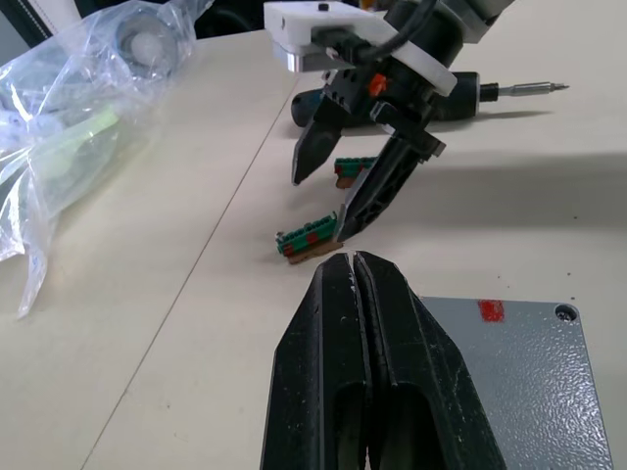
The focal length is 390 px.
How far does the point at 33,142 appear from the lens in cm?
35.2

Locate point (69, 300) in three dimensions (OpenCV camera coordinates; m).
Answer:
(-0.200, 0.052, 0.302)

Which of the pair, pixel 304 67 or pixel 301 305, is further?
pixel 304 67

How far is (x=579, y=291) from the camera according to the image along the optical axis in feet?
0.67

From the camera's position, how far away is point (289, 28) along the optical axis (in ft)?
0.56

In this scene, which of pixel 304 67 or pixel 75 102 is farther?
pixel 75 102

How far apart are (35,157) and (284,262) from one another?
9.79 inches

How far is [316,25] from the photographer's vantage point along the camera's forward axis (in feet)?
0.56

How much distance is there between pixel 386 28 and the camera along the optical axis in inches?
7.12

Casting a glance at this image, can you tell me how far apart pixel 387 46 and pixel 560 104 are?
0.22 metres

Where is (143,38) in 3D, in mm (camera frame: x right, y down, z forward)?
(-218, -248, 472)

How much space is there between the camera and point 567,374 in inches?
5.24

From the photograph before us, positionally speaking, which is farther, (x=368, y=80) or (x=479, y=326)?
(x=368, y=80)

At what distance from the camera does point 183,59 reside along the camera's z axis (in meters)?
0.52

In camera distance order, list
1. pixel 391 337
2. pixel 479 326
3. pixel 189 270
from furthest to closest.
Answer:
pixel 189 270, pixel 479 326, pixel 391 337

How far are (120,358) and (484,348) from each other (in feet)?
0.75

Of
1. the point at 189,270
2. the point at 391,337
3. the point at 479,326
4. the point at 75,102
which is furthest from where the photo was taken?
the point at 75,102

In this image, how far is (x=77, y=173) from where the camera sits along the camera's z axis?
0.35m

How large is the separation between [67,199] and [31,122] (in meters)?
0.10

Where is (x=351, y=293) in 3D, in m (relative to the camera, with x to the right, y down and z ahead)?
(0.007, 0.011, 0.073)

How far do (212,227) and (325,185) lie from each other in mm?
99

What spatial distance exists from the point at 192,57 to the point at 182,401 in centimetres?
49.2

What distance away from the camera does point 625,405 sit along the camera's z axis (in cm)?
15.8
